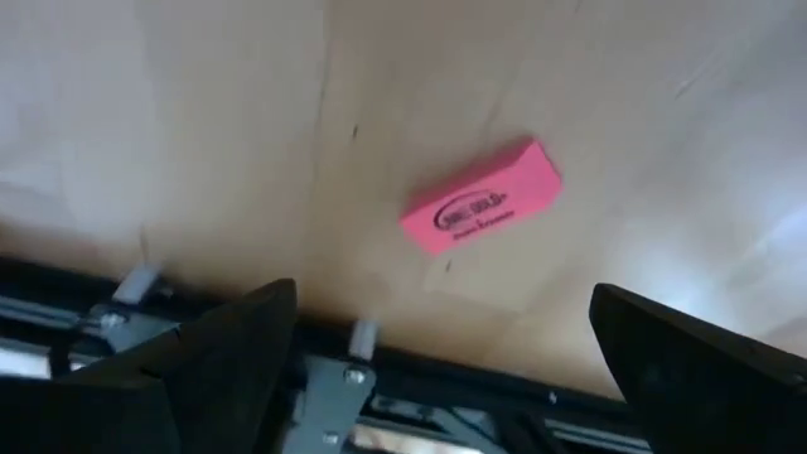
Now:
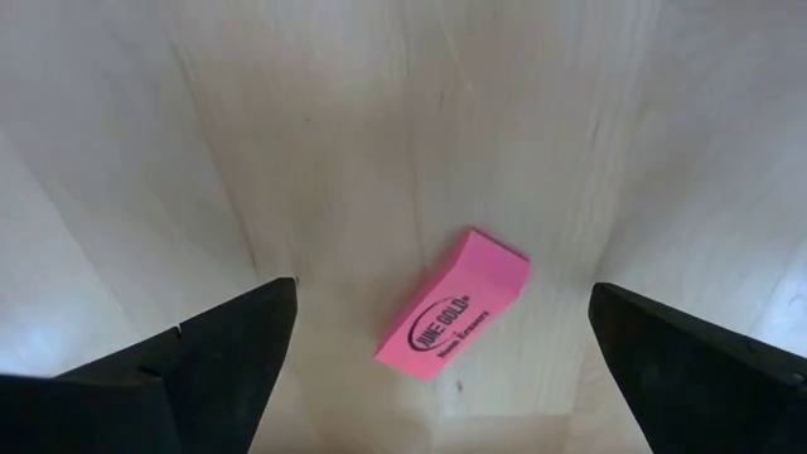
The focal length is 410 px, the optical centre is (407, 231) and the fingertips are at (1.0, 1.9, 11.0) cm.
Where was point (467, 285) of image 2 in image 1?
[510, 185]
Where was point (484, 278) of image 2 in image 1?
[529, 184]
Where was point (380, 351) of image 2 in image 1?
[403, 219]
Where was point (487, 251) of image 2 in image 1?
[539, 162]
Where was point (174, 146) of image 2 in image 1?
out of view
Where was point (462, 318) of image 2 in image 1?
[490, 211]
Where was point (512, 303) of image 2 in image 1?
[538, 210]
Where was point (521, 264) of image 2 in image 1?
[555, 179]
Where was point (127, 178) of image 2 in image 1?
out of view
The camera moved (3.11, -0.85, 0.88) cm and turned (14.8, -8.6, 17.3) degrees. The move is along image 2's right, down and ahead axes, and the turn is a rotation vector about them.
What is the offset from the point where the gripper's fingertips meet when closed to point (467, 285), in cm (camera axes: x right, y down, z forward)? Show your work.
In image 1: (510, 185)
Lens distortion: small
With the camera's turn undone = (510, 185) rotated by (-14.8, 8.6, -17.3) degrees = (574, 251)
Disparity in x = 574 - 467 = 107 px
Pixels from centre = 574 - 407 = 167 px
Depth = (focal length * move right - pixels from centre * move ahead) / disparity = (410 * 3.11 - 167 * 0.88) / 107 = (1275.1 - 146.96) / 107 = 1128.14 / 107 = 10.5 cm
Right of the camera = (x - centre x) * depth / focal length = (467 - 407) * 10.5 / 410 = 1.5 cm
Down from the camera = (y - centre y) * depth / focal length = (285 - 231) * 10.5 / 410 = 1.4 cm
From the fingertips = (right, down, depth) - fingertips = (1.5, 1.4, 10.5) - (1.0, 1.9, 11.0) = (0.5, -0.5, -0.5) cm
Between the fingers? yes
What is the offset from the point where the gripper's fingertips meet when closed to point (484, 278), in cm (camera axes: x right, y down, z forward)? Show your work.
In image 1: (529, 184)
Lens distortion: small
With the camera's turn undone = (529, 184) rotated by (-14.8, 8.6, -17.3) degrees = (593, 244)
Disparity in x = 593 - 484 = 109 px
Pixels from centre = 593 - 407 = 186 px
Depth = (focal length * move right - pixels from centre * move ahead) / disparity = (410 * 3.11 - 186 * 0.88) / 109 = (1275.1 - 163.68) / 109 = 1111.42 / 109 = 10.2 cm
Right of the camera = (x - centre x) * depth / focal length = (484 - 407) * 10.2 / 410 = 1.9 cm
Down from the camera = (y - centre y) * depth / focal length = (278 - 231) * 10.2 / 410 = 1.2 cm
From the fingertips = (right, down, depth) - fingertips = (1.9, 1.2, 10.2) - (1.0, 1.9, 11.0) = (0.9, -0.7, -0.8) cm
Between the fingers? yes
